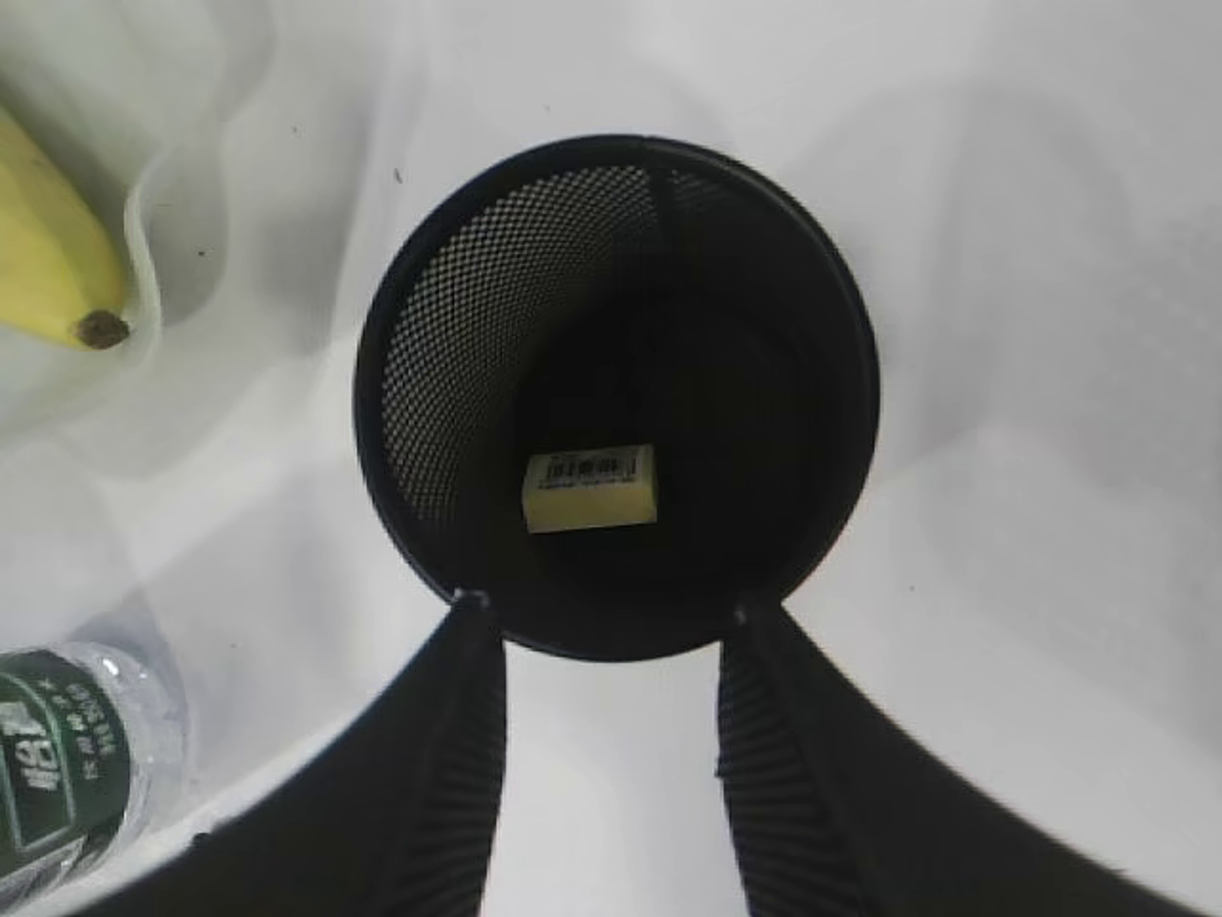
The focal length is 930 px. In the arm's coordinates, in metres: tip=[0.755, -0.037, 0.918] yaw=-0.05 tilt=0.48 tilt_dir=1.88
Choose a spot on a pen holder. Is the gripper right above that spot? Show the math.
Pen holder: at (413, 316)
Spot straight below the gripper: (681, 529)
Error right in the picture ≈ -0.037 m
Error up in the picture ≈ 0.044 m
Picture right, in the arm's axes = (cos(yaw), sin(yaw)) = (cos(-0.05), sin(-0.05)) = (0.999, -0.050)
Picture up, in the arm's axes = (-sin(yaw), cos(yaw)) = (0.050, 0.999)
Move = error right × picture right + error up × picture up = -0.037 × (0.999, -0.050) + 0.044 × (0.050, 0.999) = (-0.035, 0.046) m
Goal = tip + move = (0.755, -0.037) + (-0.035, 0.046) = (0.720, 0.009) m
Distance to move = √((-0.035)² + 0.046²) = 0.058 m
Lined up (within 0.02 m)? 0.058 ≥ 0.02, so no
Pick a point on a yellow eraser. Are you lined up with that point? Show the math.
Yellow eraser: at (592, 488)
Spot straight below the gripper: (681, 529)
Error right in the picture ≈ -0.019 m
Error up in the picture ≈ 0.012 m
Picture right, in the arm's axes = (cos(yaw), sin(yaw)) = (cos(-0.05), sin(-0.05)) = (0.999, -0.050)
Picture up, in the arm's axes = (-sin(yaw), cos(yaw)) = (0.050, 0.999)
Move = error right × picture right + error up × picture up = -0.019 × (0.999, -0.050) + 0.012 × (0.050, 0.999) = (-0.018, 0.013) m
Goal = tip + move = (0.755, -0.037) + (-0.018, 0.013) = (0.737, -0.024) m
Distance to move = √((-0.018)² + 0.013²) = 0.022 m
Lined up (within 0.02 m)? 0.022 ≥ 0.02, so no
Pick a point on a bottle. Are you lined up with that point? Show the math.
Bottle: at (67, 767)
Spot straight below the gripper: (681, 529)
Error right in the picture ≈ -0.134 m
Error up in the picture ≈ -0.050 m
Picture right, in the arm's axes = (cos(yaw), sin(yaw)) = (cos(-0.05), sin(-0.05)) = (0.999, -0.050)
Picture up, in the arm's axes = (-sin(yaw), cos(yaw)) = (0.050, 0.999)
Move = error right × picture right + error up × picture up = -0.134 × (0.999, -0.050) + (-0.050) × (0.050, 0.999) = (-0.136, -0.043) m
Goal = tip + move = (0.755, -0.037) + (-0.136, -0.043) = (0.619, -0.080) m
Distance to move = √((-0.136)² + (-0.043)²) = 0.143 m
Lined up (within 0.02 m)? 0.143 ≥ 0.02, so no
